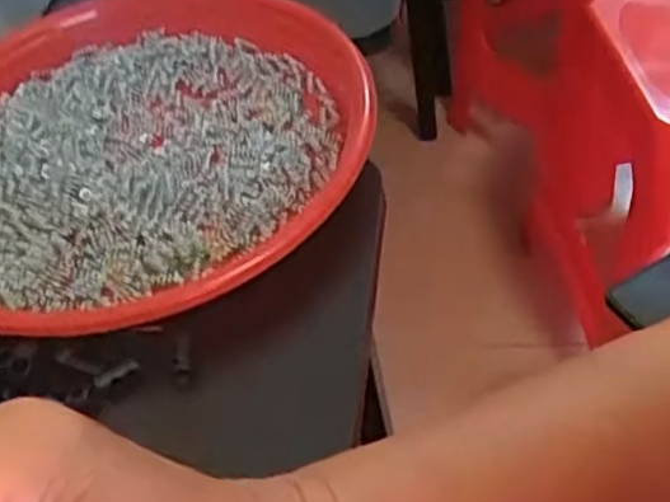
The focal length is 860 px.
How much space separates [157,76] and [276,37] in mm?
69

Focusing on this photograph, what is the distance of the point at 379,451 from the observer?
0.284 m

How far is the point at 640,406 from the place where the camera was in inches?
12.41

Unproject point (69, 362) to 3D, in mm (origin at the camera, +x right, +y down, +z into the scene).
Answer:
(-107, 45, 363)

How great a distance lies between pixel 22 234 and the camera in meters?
0.412

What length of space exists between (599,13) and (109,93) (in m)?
0.694

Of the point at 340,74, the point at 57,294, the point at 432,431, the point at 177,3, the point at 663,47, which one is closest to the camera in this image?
the point at 432,431

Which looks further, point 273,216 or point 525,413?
point 273,216

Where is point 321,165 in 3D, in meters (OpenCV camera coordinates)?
(-0.006, -0.041, 0.419)

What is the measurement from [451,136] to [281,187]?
1.116 meters

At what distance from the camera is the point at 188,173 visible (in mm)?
423

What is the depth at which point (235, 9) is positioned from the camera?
0.478 meters

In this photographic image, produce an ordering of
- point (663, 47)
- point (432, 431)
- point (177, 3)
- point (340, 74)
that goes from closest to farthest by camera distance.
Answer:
point (432, 431), point (340, 74), point (177, 3), point (663, 47)

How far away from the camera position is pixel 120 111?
46.7cm

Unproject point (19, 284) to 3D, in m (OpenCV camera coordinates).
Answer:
(-0.138, 0.014, 0.396)

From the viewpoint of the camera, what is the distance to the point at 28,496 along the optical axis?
8.22 inches

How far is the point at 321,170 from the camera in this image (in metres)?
0.417

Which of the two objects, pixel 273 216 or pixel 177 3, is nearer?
pixel 273 216

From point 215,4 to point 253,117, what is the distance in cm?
8.0

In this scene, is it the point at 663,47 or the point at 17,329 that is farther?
the point at 663,47

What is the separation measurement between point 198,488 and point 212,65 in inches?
11.43

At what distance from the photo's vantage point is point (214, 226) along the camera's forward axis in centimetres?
40.3

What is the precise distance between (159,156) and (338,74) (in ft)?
0.325
